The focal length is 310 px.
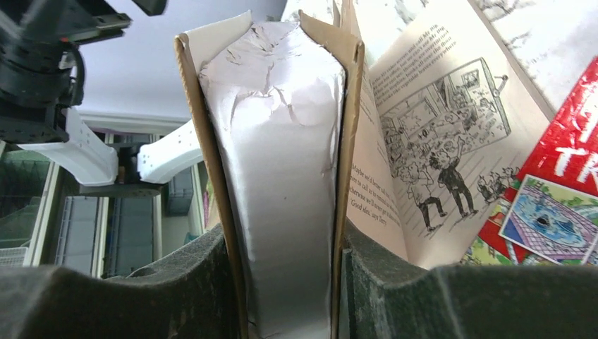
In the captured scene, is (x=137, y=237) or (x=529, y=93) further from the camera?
(x=137, y=237)

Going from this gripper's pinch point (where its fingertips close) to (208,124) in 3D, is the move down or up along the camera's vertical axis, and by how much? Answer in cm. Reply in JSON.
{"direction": "up", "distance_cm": 3.1}

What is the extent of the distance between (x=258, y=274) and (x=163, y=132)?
29.73 inches

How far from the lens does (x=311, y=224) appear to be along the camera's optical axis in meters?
0.091

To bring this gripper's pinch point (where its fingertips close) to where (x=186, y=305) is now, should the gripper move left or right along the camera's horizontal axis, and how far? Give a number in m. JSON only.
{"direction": "left", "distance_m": 0.017}

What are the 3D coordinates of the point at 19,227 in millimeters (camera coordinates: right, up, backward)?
(-2212, -438, -2377)

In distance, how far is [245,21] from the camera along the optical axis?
9.6cm

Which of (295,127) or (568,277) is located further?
(295,127)

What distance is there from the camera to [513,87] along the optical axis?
212mm

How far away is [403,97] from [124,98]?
2.026 feet

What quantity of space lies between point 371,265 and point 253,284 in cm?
4.2

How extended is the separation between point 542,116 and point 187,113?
0.718m

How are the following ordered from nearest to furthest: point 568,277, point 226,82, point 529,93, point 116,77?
point 568,277 < point 226,82 < point 529,93 < point 116,77

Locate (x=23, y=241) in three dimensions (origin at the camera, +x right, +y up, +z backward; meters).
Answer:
(-2.157, -0.543, -2.353)

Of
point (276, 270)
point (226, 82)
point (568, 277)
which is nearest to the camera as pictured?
point (568, 277)

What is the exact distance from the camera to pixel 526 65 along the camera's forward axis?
0.693ft

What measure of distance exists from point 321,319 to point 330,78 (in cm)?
8.5

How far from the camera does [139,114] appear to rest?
28.04 inches

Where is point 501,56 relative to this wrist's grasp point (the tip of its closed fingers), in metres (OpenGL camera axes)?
(0.152, 0.102, -0.071)

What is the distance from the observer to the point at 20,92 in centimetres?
28.0

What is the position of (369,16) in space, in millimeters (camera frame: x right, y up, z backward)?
(81, 181, -357)

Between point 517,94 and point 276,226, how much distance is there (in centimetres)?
21.0

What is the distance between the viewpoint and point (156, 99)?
27.42 inches

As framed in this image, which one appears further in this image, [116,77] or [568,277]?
[116,77]

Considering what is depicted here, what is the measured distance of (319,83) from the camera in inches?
2.99

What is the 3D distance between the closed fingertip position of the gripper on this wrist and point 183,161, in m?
0.389

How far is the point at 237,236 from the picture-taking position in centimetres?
9.1
